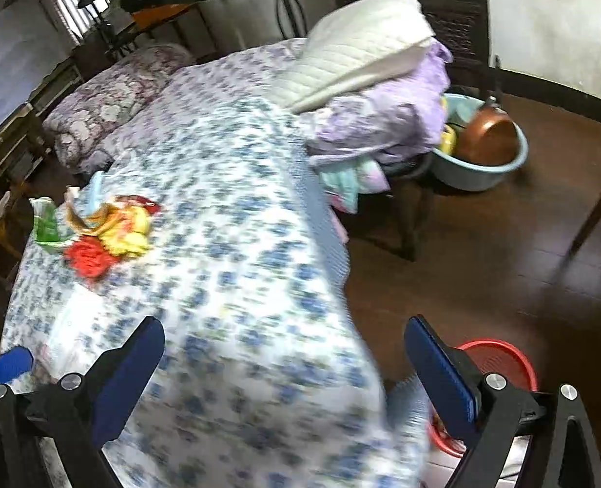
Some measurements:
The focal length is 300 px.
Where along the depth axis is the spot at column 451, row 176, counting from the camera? around 75.7 centimetres
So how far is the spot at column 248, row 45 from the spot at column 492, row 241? around 147.6 centimetres
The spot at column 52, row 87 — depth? around 210.3 centimetres
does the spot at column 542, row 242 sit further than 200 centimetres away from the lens no
